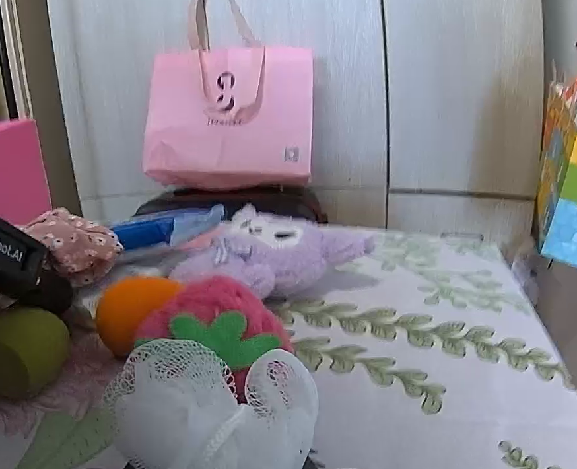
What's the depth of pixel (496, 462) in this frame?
That's 0.160 meters.
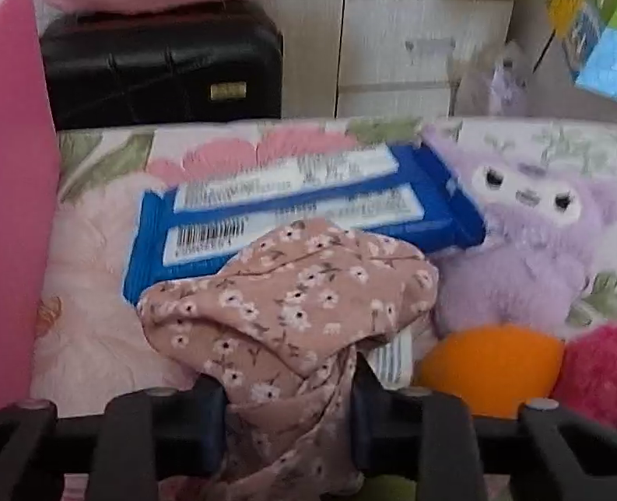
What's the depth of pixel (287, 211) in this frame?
That's 0.210 meters.
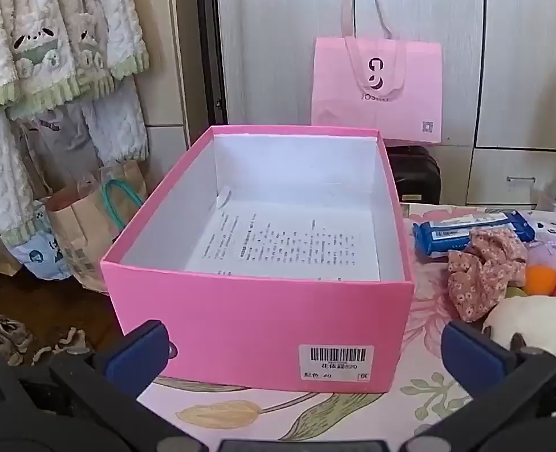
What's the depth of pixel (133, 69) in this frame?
That's 1.050 meters.
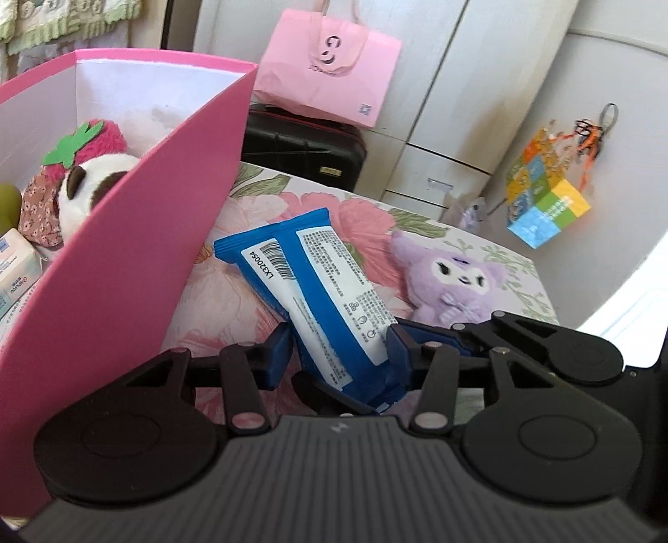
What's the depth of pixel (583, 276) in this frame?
That's 0.523 meters.
